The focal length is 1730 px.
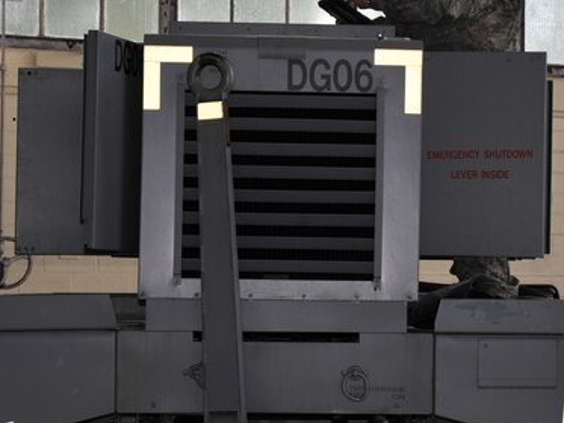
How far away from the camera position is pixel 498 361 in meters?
5.38

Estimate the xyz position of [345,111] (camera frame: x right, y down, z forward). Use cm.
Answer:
(20, -32, 550)

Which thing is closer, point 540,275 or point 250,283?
point 250,283

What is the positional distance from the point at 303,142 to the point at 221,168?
1.30 ft

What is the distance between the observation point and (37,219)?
5722 millimetres

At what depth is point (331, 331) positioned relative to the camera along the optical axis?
5325mm

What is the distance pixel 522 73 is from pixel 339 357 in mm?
1125

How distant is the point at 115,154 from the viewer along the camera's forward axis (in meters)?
5.61

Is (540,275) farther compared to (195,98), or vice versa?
(540,275)

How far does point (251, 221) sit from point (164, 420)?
68 centimetres

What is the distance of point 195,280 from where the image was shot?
5408mm

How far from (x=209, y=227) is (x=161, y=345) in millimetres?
397

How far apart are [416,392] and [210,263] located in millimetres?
743

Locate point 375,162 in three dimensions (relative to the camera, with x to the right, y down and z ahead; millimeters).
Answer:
(295, -155, 5452)

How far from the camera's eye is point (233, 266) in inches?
205

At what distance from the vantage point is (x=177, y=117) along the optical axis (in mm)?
5512

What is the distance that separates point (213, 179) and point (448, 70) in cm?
94

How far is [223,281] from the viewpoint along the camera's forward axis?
5224mm

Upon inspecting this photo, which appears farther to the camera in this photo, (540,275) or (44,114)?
(540,275)

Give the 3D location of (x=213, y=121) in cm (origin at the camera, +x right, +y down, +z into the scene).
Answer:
(-20, -27, 518)

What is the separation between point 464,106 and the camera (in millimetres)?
5631
